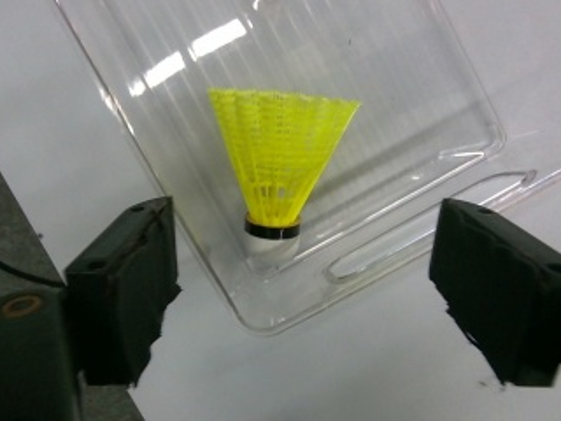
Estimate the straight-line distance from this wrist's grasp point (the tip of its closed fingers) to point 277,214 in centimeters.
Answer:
5.1

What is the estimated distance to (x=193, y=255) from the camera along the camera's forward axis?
19.9cm

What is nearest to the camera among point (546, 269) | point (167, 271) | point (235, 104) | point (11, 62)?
point (546, 269)

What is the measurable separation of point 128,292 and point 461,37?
8.03 inches

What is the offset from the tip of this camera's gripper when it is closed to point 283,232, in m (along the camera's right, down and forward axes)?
(-0.005, 0.002, 0.052)

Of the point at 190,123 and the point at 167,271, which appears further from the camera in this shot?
the point at 190,123

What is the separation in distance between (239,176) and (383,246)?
0.297 feet

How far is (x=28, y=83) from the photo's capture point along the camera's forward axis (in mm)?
188

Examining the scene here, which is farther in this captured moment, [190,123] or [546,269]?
[190,123]

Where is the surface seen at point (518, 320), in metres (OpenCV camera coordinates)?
(0.045, 0.021, 0.073)

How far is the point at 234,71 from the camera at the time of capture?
0.193 meters

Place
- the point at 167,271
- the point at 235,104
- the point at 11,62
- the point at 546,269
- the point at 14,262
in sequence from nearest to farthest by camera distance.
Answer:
1. the point at 546,269
2. the point at 167,271
3. the point at 235,104
4. the point at 11,62
5. the point at 14,262

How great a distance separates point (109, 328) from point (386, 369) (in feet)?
0.597

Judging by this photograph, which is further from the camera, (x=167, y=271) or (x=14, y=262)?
(x=14, y=262)

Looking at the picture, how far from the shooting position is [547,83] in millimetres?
202

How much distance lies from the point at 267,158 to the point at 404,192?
0.085 m

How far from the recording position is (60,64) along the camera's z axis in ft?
0.616

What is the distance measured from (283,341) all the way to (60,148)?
0.155 m

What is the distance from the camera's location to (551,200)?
0.208 metres

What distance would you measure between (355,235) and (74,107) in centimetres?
15.9

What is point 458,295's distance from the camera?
9.3cm

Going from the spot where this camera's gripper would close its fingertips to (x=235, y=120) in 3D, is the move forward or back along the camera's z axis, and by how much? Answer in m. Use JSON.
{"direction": "forward", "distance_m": 0.042}

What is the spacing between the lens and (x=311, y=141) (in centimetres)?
15.8

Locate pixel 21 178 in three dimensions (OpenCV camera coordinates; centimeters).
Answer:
(-13.5, -1.7, 19.4)

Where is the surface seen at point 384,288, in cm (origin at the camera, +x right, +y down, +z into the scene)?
(5.7, 4.2, 20.8)

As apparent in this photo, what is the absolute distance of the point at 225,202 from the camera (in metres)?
0.198

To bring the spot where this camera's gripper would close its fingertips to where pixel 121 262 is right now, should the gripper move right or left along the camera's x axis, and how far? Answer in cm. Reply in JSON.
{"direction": "left", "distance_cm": 3.7}
